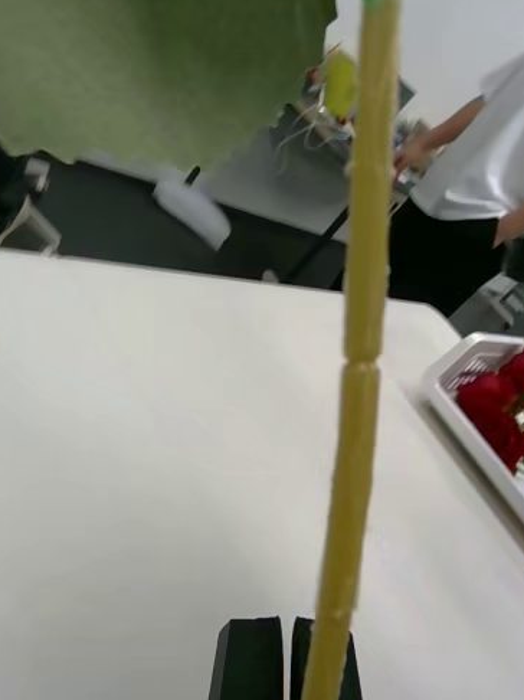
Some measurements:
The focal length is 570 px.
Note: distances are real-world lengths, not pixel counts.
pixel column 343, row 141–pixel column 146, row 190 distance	0.87 metres
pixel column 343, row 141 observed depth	2.10 metres
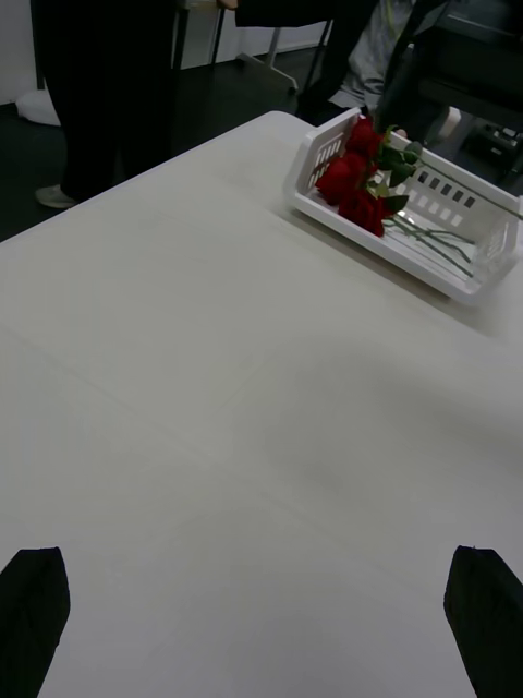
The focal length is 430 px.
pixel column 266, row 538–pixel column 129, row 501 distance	0.12 metres
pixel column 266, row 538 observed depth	0.36 metres
